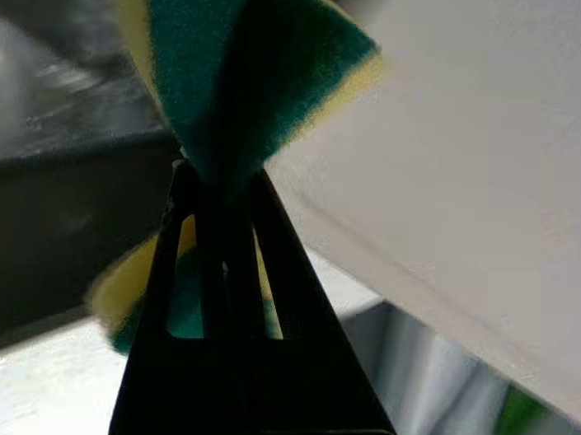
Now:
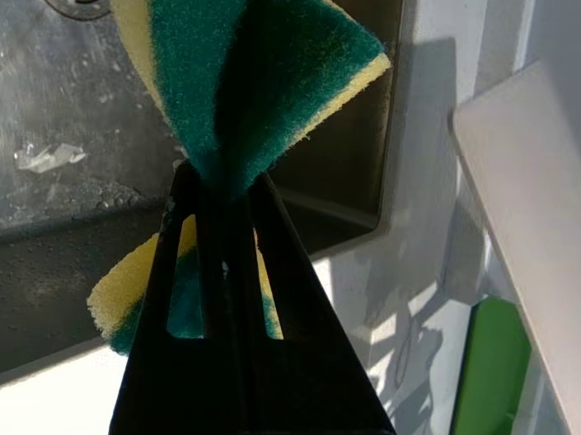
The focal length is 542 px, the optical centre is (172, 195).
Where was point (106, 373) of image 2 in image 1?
hidden
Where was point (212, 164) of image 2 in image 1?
on the gripper
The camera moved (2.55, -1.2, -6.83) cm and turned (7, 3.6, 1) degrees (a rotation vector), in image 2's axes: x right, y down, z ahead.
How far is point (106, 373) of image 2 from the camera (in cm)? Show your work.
Match in image 1: hidden, so can't triangulate
Depth ≈ 37.4 cm
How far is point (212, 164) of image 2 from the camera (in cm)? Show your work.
Match in image 1: it moves with the camera, so can't triangulate
Depth ≈ 10.9 cm
